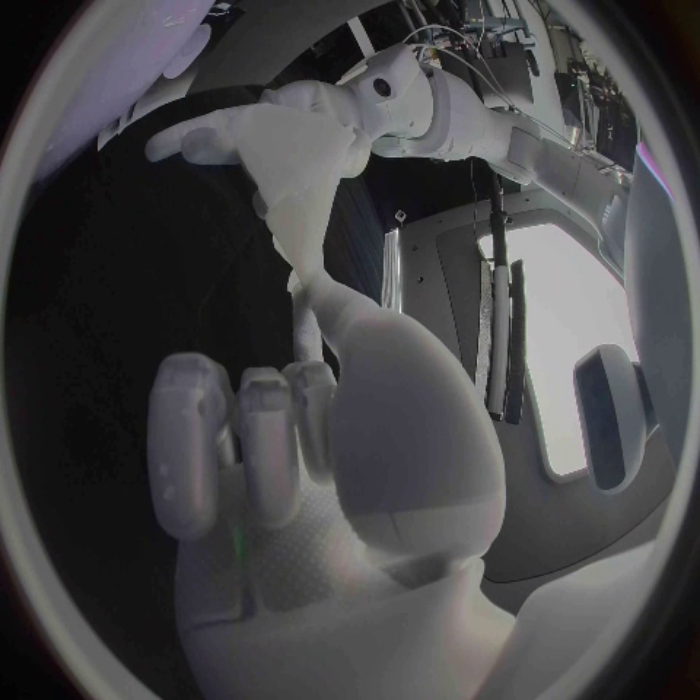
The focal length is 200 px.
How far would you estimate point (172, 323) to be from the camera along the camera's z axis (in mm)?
421

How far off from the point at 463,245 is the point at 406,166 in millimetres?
1136

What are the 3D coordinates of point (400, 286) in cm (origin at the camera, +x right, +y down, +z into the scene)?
(63.7, -57.0, 214.1)

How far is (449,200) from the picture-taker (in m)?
2.23

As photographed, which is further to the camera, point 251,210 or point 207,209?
point 251,210

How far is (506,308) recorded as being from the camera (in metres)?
0.43

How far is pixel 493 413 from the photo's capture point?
39.1 cm

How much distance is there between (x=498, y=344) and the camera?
1.393 ft

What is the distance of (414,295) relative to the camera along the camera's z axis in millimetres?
1922

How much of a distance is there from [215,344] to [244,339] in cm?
11.5

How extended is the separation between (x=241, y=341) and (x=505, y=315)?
822 millimetres

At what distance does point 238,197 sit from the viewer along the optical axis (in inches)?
24.81

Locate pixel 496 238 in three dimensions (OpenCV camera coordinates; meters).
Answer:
(0.463, -0.270, 0.456)

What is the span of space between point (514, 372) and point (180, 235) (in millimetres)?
985

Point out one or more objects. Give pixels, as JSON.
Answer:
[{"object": "mask", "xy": [296, 220]}]

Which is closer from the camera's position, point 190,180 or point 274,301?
point 190,180

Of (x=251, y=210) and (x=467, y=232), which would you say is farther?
(x=467, y=232)

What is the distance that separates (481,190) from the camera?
6.439 ft
